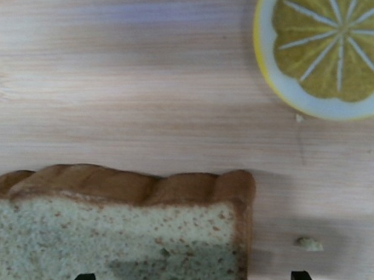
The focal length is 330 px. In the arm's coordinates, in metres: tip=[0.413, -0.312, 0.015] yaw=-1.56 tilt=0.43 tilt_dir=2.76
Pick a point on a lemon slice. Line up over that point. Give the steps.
Lemon slice: pixel (355, 32)
Where the gripper would land: (194, 276)
Error right in the picture ≈ 0.054 m
Error up in the picture ≈ 0.115 m
Picture right, in the arm's axes = (cos(yaw), sin(yaw)) = (cos(-1.56), sin(-1.56)) = (0.011, -1.000)
Picture up, in the arm's axes = (-sin(yaw), cos(yaw)) = (1.000, 0.011)
Move = error right × picture right + error up × picture up = 0.054 × (0.011, -1.000) + 0.115 × (1.000, 0.011) = (0.116, -0.053) m
Goal = tip + move = (0.413, -0.312) + (0.116, -0.053) = (0.529, -0.365) m
Distance to move = √(0.116² + (-0.053)²) = 0.128 m
Already lined up (within 0.02 m)? 0.128 ≥ 0.02, so no
